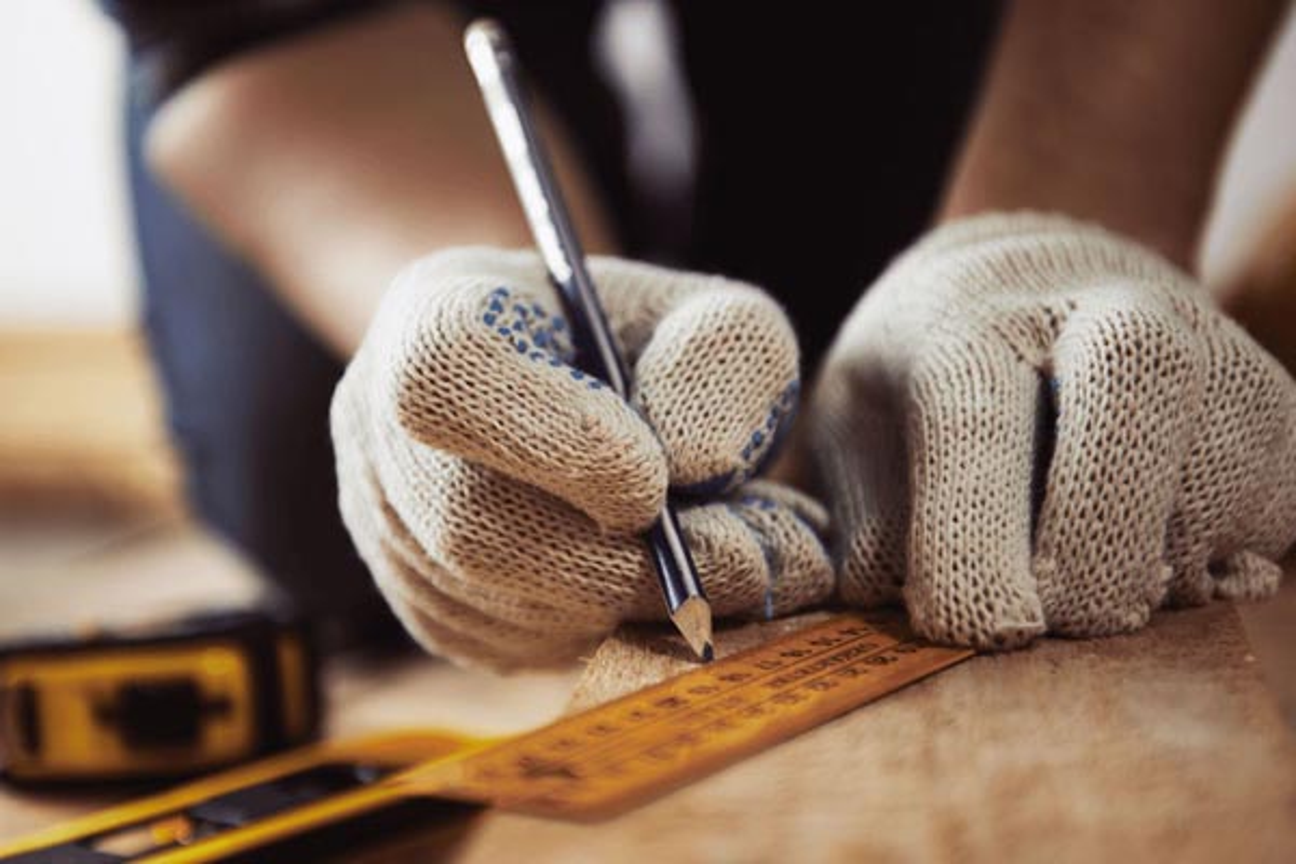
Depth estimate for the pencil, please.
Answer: 45.6 cm
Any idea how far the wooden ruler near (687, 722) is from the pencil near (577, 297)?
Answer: 11.5 cm
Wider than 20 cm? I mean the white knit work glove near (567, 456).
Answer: no
